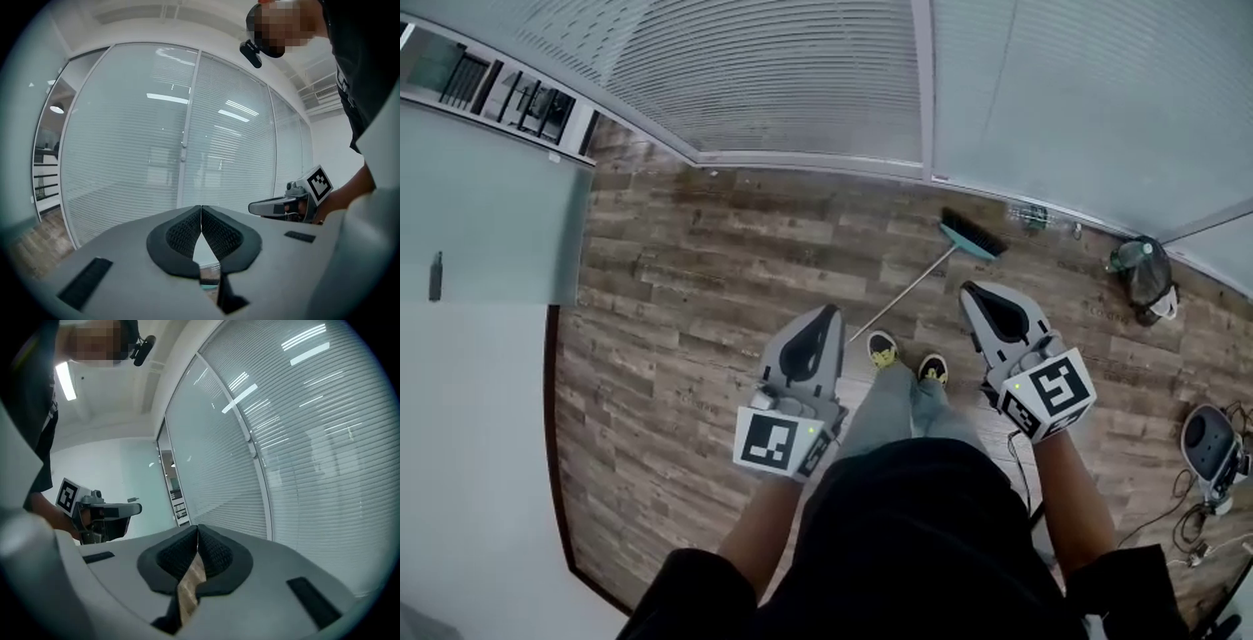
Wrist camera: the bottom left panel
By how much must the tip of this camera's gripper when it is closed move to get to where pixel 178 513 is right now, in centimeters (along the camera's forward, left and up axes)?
(237.8, 55.9, -93.4)

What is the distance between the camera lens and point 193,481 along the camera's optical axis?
1.107 m

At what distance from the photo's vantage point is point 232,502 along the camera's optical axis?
0.700 meters

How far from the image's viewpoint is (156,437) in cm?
220.1

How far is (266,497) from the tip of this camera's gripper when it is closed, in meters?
0.539

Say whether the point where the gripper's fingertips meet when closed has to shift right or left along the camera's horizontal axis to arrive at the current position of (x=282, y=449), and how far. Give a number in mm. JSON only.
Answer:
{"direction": "right", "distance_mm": 416}

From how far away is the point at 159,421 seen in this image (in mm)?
1775

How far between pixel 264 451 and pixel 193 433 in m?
0.712

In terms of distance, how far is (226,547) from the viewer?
6.7 cm

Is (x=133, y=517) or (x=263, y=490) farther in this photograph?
(x=133, y=517)

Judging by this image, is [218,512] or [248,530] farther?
[218,512]

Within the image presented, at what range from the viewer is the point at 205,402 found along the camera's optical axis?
70.1 cm

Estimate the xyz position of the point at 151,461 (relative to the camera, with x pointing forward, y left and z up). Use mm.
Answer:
(2140, 1150, 407)

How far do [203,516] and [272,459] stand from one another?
0.928 metres

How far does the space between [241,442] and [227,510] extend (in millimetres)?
543

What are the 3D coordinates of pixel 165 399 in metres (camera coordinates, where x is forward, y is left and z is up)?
(1.361, 0.607, 1.433)

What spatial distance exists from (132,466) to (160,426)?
109.5 cm

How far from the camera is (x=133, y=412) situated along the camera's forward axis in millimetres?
2120

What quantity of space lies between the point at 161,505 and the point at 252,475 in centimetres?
207.6

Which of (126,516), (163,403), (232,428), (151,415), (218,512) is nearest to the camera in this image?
(126,516)

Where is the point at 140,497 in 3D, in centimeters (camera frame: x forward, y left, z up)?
(185.1, 127.7, -41.2)

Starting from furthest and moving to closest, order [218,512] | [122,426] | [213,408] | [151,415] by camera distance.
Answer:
[151,415], [122,426], [218,512], [213,408]

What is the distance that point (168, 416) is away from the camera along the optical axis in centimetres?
138.0

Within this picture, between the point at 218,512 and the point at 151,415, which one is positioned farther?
the point at 151,415

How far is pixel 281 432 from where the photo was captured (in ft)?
1.152

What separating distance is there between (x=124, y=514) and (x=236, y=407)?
0.736 m

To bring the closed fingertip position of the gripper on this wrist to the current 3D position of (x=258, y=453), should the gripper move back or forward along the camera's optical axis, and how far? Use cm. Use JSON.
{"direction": "forward", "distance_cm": 36.5}
